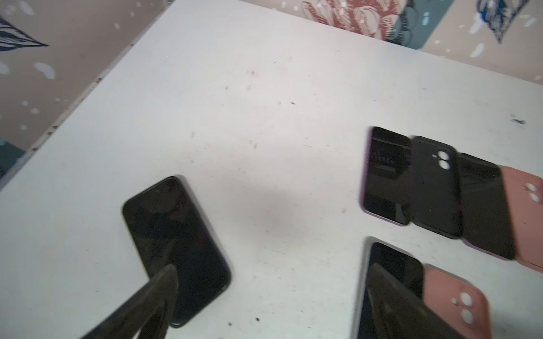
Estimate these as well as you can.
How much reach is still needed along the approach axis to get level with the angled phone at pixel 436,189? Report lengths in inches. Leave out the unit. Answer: 7.1
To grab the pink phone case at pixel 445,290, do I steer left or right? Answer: right
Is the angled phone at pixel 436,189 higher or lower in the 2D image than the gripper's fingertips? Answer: higher
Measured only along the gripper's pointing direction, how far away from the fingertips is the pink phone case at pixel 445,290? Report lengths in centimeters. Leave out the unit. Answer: 8.3
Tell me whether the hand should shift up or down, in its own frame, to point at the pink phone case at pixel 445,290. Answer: down
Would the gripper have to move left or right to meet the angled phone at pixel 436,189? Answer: right
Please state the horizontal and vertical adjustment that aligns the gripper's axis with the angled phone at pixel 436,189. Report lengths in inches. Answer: right 10.1 and down 2.9
